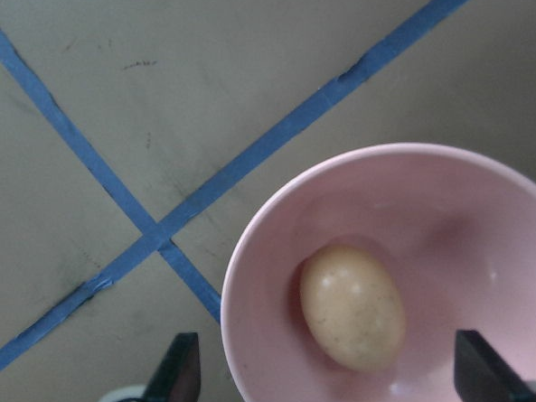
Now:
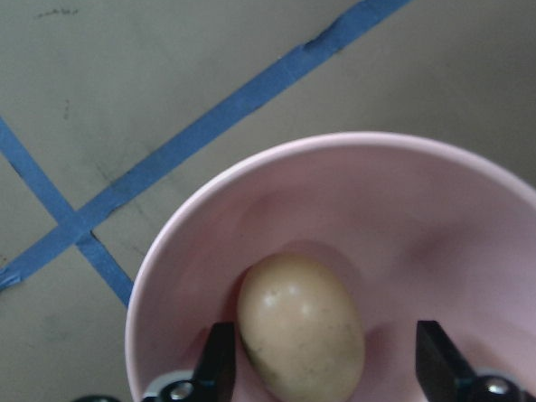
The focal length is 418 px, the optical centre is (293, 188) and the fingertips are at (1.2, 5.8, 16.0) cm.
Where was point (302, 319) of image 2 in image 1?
[356, 293]
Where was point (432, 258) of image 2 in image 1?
[452, 242]
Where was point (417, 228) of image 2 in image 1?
[437, 217]
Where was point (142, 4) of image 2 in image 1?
[207, 53]
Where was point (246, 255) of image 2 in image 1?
[302, 249]
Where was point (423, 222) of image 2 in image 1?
[442, 213]
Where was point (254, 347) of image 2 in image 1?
[319, 318]
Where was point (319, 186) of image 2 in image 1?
[358, 189]
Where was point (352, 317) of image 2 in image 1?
[394, 290]
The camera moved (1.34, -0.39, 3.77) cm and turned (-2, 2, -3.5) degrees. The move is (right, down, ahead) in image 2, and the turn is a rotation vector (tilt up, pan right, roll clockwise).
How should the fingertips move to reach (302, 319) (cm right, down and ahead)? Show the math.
Match in image 1: (356, 293)
Lens distortion: small
Corrected for the turn = (356, 293) rotated by (2, -2, 3.5) degrees = (335, 280)
Shift in y = 280 - 319 = -39 px
Pixels from centre = 280 - 188 = 92 px
Depth = (focal length * move down - pixels from centre * move ahead) / shift = (418 * (-0.39) - 92 * 3.77) / (-39) = (-163.02 - 346.84) / (-39) = -509.86 / (-39) = 13.1 cm
Right of the camera = (x - centre x) * depth / focal length = (302 - 293) * 13.1 / 418 = 0.3 cm
Down from the camera = (y - centre y) * depth / focal length = (319 - 188) * 13.1 / 418 = 4.1 cm
Offset = (right, down, depth) - fingertips = (0.3, 4.1, 13.1) - (1.2, 5.8, 16.0) = (-0.9, -1.7, -2.9) cm
Would closing now pinch that exact spot? no
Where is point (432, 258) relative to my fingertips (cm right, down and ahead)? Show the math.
Match in image 1: (452, 242)
Lens distortion: small
Corrected for the turn = (452, 242) rotated by (2, -2, 3.5) degrees = (432, 236)
Shift in y = 236 - 258 = -22 px
Pixels from centre = 236 - 188 = 48 px
Depth = (focal length * move down - pixels from centre * move ahead) / shift = (418 * (-0.39) - 48 * 3.77) / (-22) = (-163.02 - 180.96) / (-22) = -343.98 / (-22) = 15.6 cm
Right of the camera = (x - centre x) * depth / focal length = (432 - 293) * 15.6 / 418 = 5.2 cm
Down from the camera = (y - centre y) * depth / focal length = (258 - 188) * 15.6 / 418 = 2.6 cm
Offset = (right, down, depth) - fingertips = (5.2, 2.6, 15.6) - (1.2, 5.8, 16.0) = (4.0, -3.2, -0.4) cm
Would closing now pinch that exact spot? no
